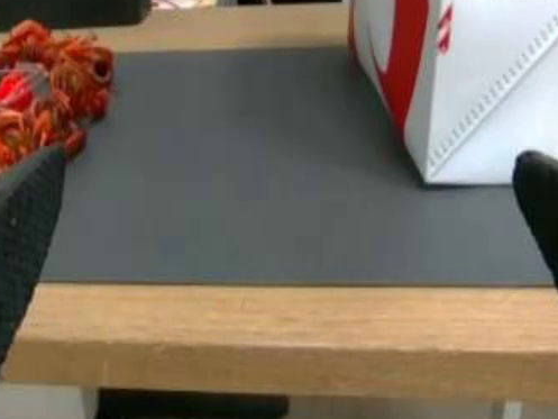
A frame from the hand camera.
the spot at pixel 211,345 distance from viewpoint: 0.26 metres.
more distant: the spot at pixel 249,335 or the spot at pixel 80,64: The spot at pixel 80,64.
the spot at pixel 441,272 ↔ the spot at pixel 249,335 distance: 0.11 metres.
